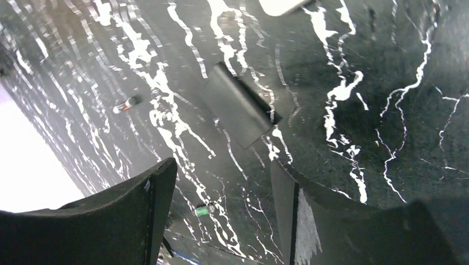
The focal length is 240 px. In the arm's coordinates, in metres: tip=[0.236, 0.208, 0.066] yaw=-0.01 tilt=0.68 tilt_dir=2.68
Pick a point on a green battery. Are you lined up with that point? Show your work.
Green battery: at (202, 211)
Spot straight below the gripper: (263, 127)
Error right in the picture ≈ -0.075 m
Error up in the picture ≈ -0.150 m
Picture right, in the arm's axes = (cos(yaw), sin(yaw)) = (cos(-0.01), sin(-0.01)) = (1.000, -0.010)
Picture up, in the arm's axes = (-sin(yaw), cos(yaw)) = (0.010, 1.000)
Move = error right × picture right + error up × picture up = -0.075 × (1.000, -0.010) + (-0.150) × (0.010, 1.000) = (-0.076, -0.149) m
Target = tip + move = (0.236, 0.208) + (-0.076, -0.149) = (0.160, 0.059) m
Distance to move = √((-0.076)² + (-0.149)²) = 0.167 m
Lined up (within 0.02 m)? 0.167 ≥ 0.02, so no
